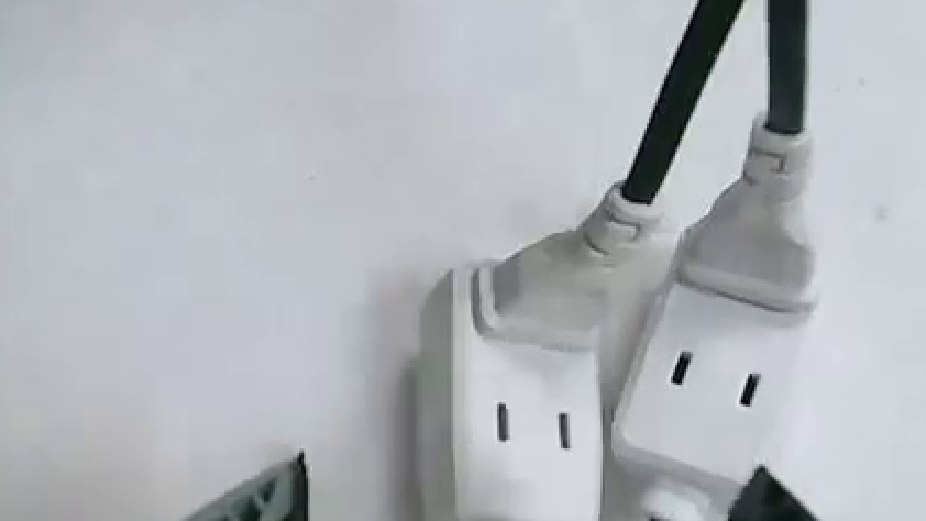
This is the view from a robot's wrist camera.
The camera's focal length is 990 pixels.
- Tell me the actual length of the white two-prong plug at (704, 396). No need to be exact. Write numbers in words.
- seven centimetres
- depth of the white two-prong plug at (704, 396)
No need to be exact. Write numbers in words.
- eighteen centimetres
